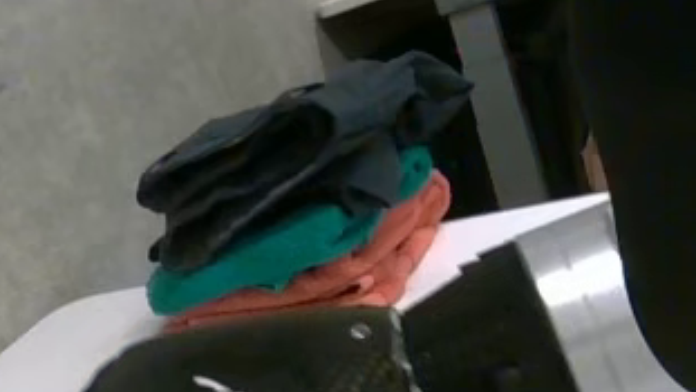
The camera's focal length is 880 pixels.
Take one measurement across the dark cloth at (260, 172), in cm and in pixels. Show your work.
Real size ≈ 26.1 cm
Opposite edges: (150, 209), (464, 104)
Size in pixels = √((464 − 150)² + (209 − 104)²) = 331 px
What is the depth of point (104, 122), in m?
1.123
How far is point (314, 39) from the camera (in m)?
1.724
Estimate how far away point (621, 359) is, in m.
0.217
